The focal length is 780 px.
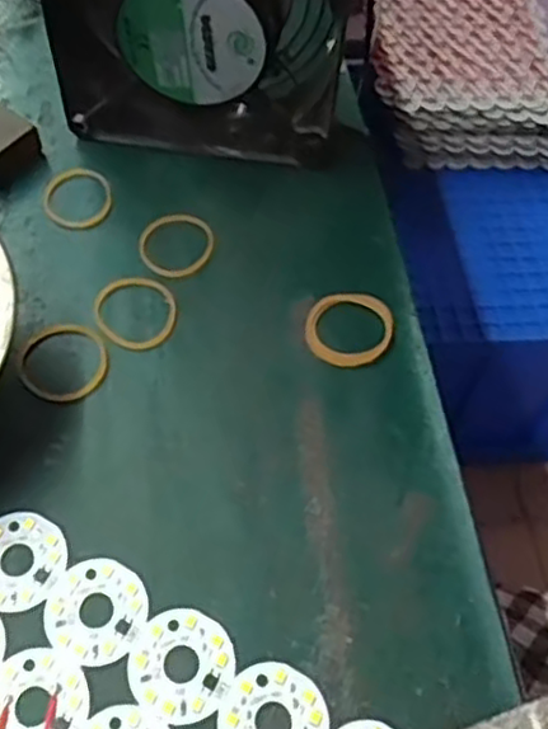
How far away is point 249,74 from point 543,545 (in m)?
0.930

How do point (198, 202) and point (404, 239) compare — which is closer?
point (198, 202)

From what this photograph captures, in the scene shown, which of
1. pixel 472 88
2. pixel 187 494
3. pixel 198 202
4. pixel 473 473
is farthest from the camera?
pixel 473 473

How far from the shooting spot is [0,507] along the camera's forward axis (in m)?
0.259

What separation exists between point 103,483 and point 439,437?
0.387ft

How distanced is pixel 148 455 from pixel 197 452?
0.017 metres

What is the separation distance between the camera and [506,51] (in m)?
0.982

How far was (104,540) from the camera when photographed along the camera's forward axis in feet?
0.836

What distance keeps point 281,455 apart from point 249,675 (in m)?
0.072

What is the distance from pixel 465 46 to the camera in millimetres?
980

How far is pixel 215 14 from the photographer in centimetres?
28.8

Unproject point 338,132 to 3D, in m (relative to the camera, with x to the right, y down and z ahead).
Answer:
(0.030, -0.106, 0.354)

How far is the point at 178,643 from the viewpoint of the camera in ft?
0.791

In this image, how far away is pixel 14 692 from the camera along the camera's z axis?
230mm

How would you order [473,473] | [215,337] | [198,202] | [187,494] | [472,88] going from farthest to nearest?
1. [473,473]
2. [472,88]
3. [198,202]
4. [215,337]
5. [187,494]

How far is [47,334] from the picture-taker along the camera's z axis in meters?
0.296

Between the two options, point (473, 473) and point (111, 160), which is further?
point (473, 473)

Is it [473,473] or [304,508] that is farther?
[473,473]

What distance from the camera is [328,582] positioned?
0.838 feet

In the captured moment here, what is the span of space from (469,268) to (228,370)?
0.713 metres

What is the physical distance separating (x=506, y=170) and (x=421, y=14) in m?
0.232

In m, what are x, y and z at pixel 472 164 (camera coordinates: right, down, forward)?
(0.261, -0.265, 1.030)

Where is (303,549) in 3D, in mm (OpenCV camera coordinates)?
(9, 60, 260)
